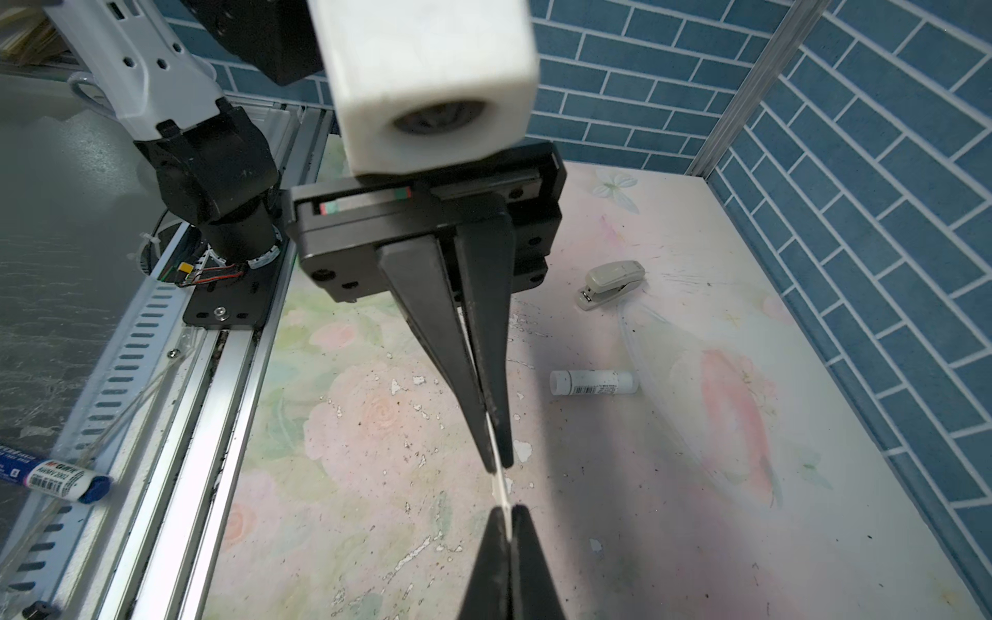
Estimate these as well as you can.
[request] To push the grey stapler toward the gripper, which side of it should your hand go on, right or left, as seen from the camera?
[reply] right
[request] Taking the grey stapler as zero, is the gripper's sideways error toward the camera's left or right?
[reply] left
